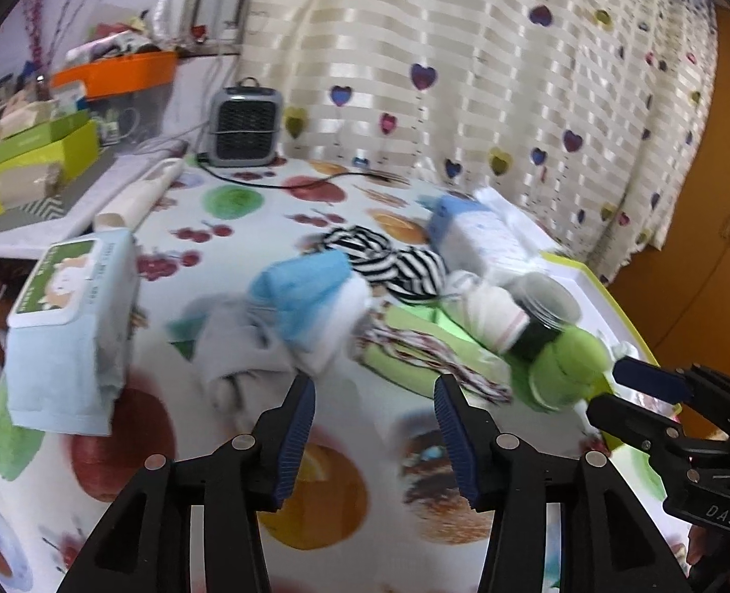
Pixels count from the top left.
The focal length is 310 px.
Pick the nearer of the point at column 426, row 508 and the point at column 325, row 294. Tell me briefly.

The nearer one is the point at column 426, row 508.

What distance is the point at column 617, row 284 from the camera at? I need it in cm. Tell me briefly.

Depth: 88.0 cm.

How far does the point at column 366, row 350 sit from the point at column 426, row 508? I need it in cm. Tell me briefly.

11.2 cm

